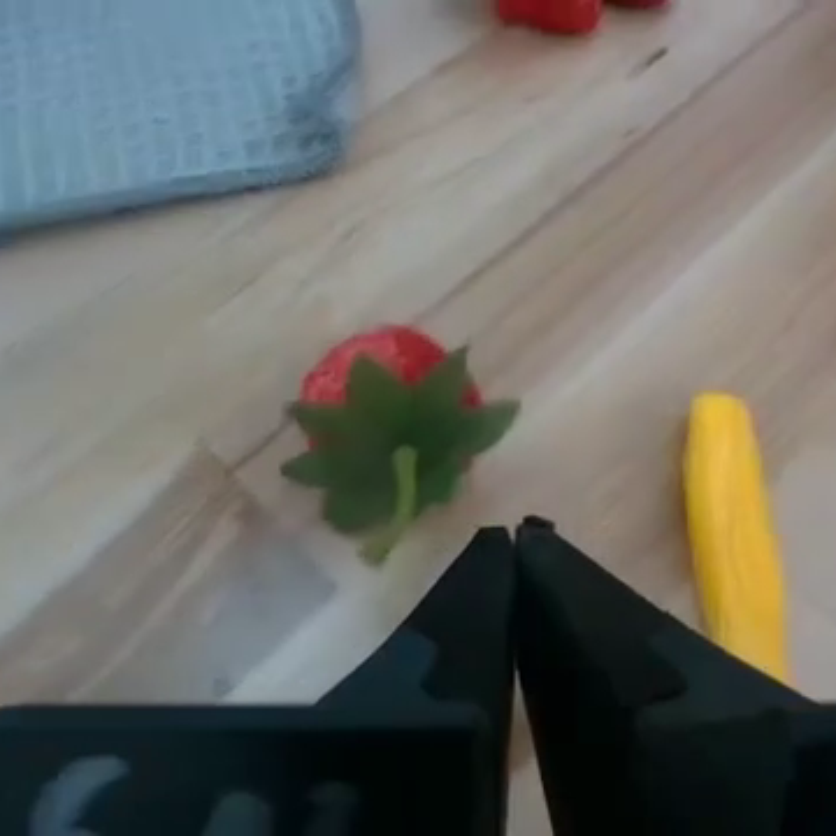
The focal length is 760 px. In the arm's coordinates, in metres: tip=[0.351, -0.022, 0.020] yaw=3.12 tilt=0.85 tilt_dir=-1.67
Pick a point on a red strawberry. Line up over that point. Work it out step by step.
Red strawberry: pixel (395, 419)
Where the gripper would land: (481, 609)
Error right in the picture ≈ -0.016 m
Error up in the picture ≈ 0.022 m
Picture right, in the arm's axes = (cos(yaw), sin(yaw)) = (cos(3.12), sin(3.12)) = (-1.000, 0.022)
Picture up, in the arm's axes = (-sin(yaw), cos(yaw)) = (-0.022, -1.000)
Move = error right × picture right + error up × picture up = -0.016 × (-1.000, 0.022) + 0.022 × (-0.022, -1.000) = (0.016, -0.022) m
New position = tip + move = (0.351, -0.022) + (0.016, -0.022) = (0.367, -0.044) m
Distance to move = √(0.016² + (-0.022)²) = 0.027 m
Lined up to begin with (within 0.02 m)? 0.027 ≥ 0.02, so no
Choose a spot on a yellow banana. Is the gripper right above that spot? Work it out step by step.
Yellow banana: pixel (732, 523)
Where the gripper would land: (481, 609)
Error right in the picture ≈ 0.043 m
Error up in the picture ≈ 0.012 m
Picture right, in the arm's axes = (cos(yaw), sin(yaw)) = (cos(3.12), sin(3.12)) = (-1.000, 0.022)
Picture up, in the arm's axes = (-sin(yaw), cos(yaw)) = (-0.022, -1.000)
Move = error right × picture right + error up × picture up = 0.043 × (-1.000, 0.022) + 0.012 × (-0.022, -1.000) = (-0.043, -0.011) m
New position = tip + move = (0.351, -0.022) + (-0.043, -0.011) = (0.308, -0.033) m
Distance to move = √((-0.043)² + (-0.011)²) = 0.044 m
Lined up (within 0.02 m)? 0.044 ≥ 0.02, so no
